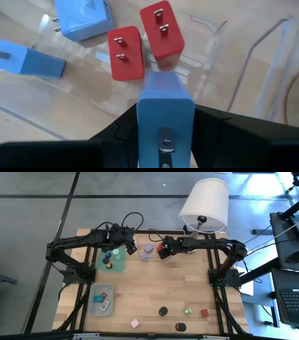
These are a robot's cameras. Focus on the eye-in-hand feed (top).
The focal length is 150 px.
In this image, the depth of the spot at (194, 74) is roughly 0.180 m.
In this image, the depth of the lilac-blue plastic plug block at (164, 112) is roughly 0.073 m.
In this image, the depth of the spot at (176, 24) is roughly 0.127 m.
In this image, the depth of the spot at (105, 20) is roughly 0.171 m.
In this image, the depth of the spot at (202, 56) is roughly 0.180 m.
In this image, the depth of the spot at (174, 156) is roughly 0.079 m.
